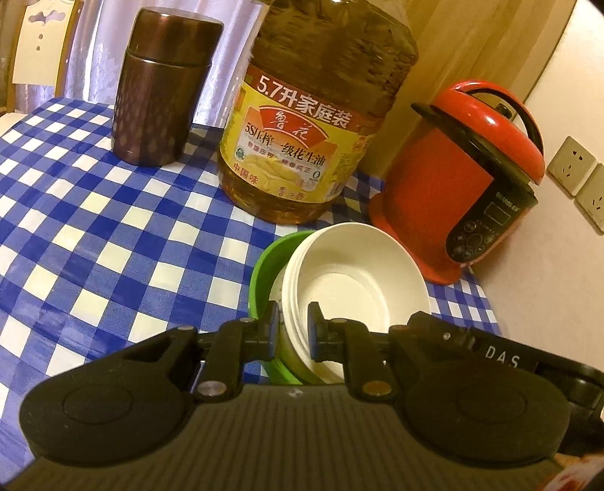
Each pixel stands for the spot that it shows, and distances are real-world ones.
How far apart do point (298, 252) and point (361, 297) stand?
0.262 ft

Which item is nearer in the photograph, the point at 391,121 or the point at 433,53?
the point at 433,53

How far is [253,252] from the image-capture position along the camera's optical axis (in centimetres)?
29.1

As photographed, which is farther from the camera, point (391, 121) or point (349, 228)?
point (391, 121)

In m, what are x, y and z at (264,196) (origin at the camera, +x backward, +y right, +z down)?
(-0.302, -0.033, -0.047)

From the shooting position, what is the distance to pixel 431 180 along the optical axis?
31.5cm

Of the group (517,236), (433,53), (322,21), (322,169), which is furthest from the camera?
(517,236)

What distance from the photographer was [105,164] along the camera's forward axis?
11.12 inches

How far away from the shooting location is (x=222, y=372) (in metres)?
0.068

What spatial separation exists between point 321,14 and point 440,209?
0.841 ft

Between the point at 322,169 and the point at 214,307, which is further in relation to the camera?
the point at 322,169

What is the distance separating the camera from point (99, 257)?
207 millimetres

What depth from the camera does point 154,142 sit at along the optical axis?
30.1 centimetres

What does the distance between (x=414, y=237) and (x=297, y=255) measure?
252 mm

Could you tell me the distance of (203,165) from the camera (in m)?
0.361

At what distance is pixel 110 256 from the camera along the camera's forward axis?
0.700ft

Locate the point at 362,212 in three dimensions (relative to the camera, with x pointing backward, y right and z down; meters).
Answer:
(-0.434, 0.106, -0.042)

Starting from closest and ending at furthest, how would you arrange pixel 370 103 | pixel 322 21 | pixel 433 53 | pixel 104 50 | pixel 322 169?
pixel 322 21 < pixel 370 103 < pixel 322 169 < pixel 433 53 < pixel 104 50

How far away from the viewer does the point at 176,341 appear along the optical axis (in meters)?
0.083

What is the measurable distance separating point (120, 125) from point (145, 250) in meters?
0.174

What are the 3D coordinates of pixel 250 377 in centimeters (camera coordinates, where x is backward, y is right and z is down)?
(-19.6, -3.4, 10.6)

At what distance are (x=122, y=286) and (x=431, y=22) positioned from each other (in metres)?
0.526

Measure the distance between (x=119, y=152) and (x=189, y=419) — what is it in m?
0.353
